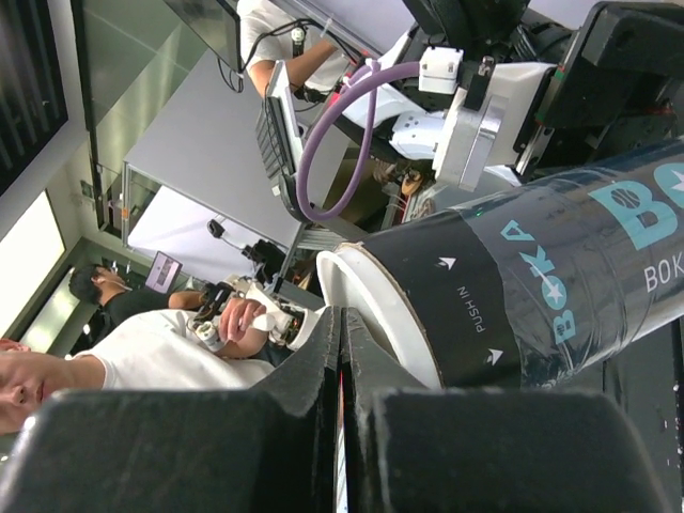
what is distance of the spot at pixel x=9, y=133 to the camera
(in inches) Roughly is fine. 123
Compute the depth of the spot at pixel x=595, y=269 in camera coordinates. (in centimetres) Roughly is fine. 13
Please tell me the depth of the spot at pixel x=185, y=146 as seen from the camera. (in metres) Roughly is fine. 2.23
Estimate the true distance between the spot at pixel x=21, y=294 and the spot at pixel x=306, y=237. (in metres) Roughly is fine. 3.76
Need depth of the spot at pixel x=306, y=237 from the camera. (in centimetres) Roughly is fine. 265
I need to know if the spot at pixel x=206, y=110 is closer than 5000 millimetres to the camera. Yes.
